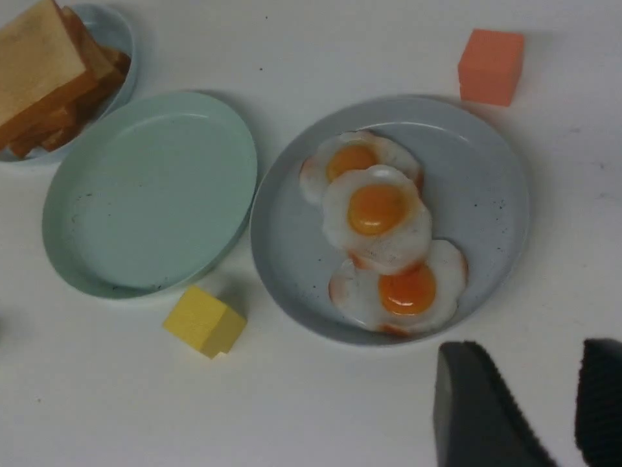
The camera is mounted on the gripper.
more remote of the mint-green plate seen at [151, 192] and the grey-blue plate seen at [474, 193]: The mint-green plate.
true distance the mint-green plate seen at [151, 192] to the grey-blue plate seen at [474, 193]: 0.26 meters.
